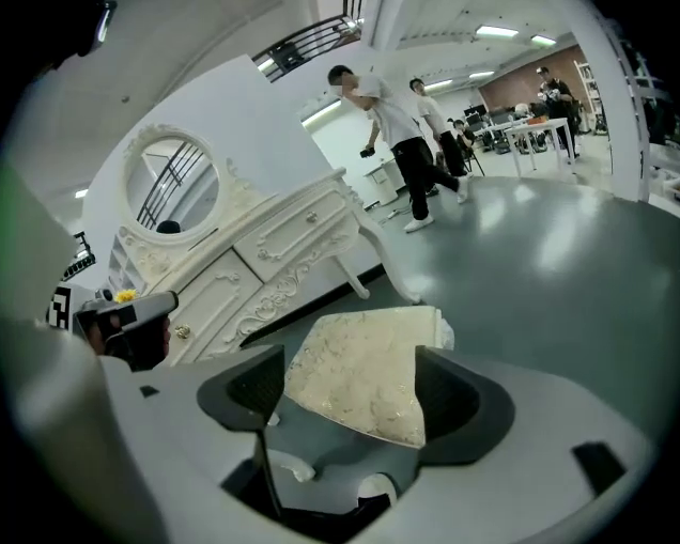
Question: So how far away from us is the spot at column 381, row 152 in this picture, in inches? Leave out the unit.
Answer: 108.5

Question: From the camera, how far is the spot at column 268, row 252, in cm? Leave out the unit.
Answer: 37.2

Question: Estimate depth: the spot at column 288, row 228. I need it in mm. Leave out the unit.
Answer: 400

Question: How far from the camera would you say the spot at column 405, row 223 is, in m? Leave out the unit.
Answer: 1.705

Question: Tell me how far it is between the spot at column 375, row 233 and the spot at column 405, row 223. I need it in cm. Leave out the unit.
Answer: 130.2

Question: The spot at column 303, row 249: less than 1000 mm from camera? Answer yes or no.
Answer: Yes.

